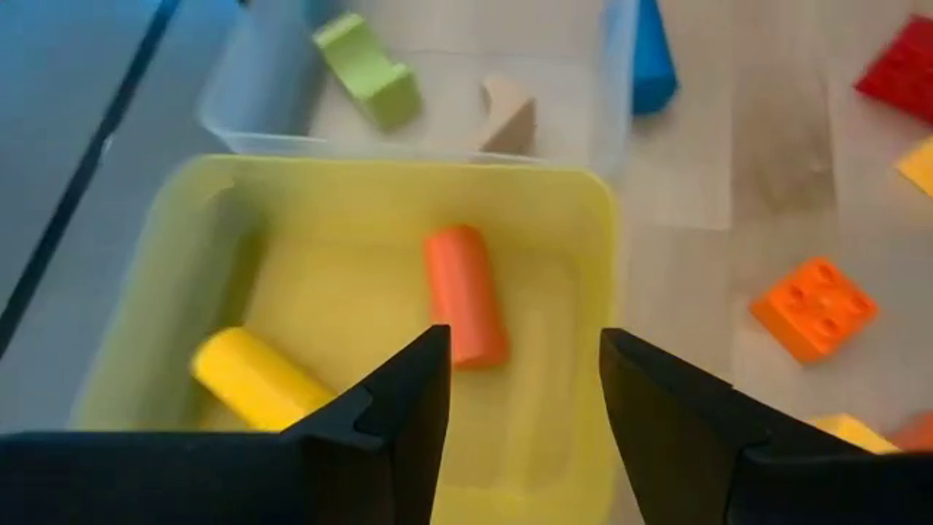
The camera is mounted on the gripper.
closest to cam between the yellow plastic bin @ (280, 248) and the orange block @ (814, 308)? The orange block
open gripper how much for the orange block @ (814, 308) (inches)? 1.4 inches
